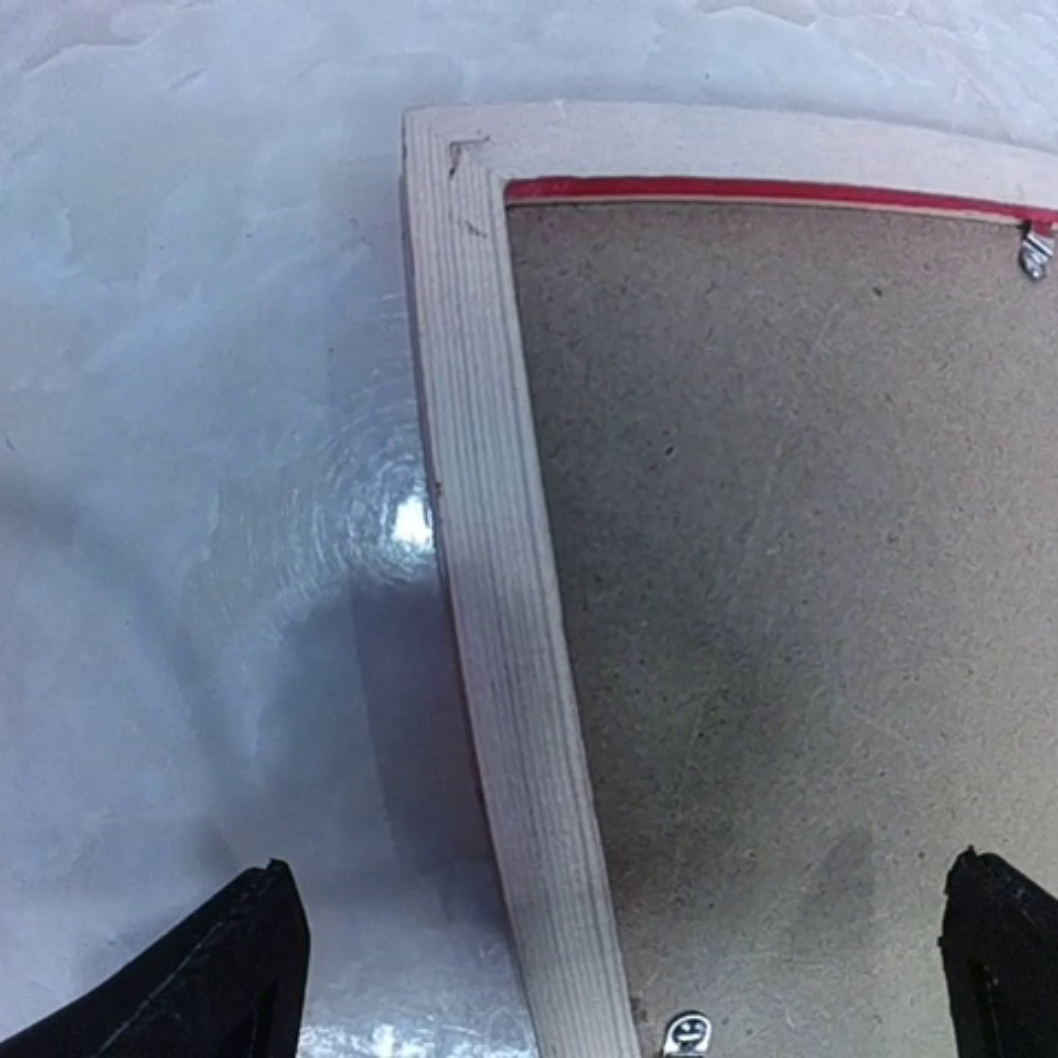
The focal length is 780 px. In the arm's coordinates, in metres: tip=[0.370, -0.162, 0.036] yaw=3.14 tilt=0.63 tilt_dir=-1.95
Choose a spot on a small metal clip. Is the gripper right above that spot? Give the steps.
Small metal clip: at (688, 1030)
Going straight down, the gripper lands at: (601, 893)
Offset right in the image ≈ 0.017 m
Offset up in the image ≈ -0.031 m
Image right, in the arm's axes = (cos(yaw), sin(yaw)) = (cos(3.14), sin(3.14)) = (-1.000, 0.002)
Image up, in the arm's axes = (-sin(yaw), cos(yaw)) = (-0.002, -1.000)
Move = offset right × image right + offset up × image up = 0.017 × (-1.000, 0.002) + (-0.031) × (-0.002, -1.000) = (-0.017, 0.031) m
Goal = tip + move = (0.370, -0.162) + (-0.017, 0.031) = (0.353, -0.131) m
Length of the move = √((-0.017)² + 0.031²) = 0.035 m
Lined up (within 0.02 m)? 0.035 ≥ 0.02, so no
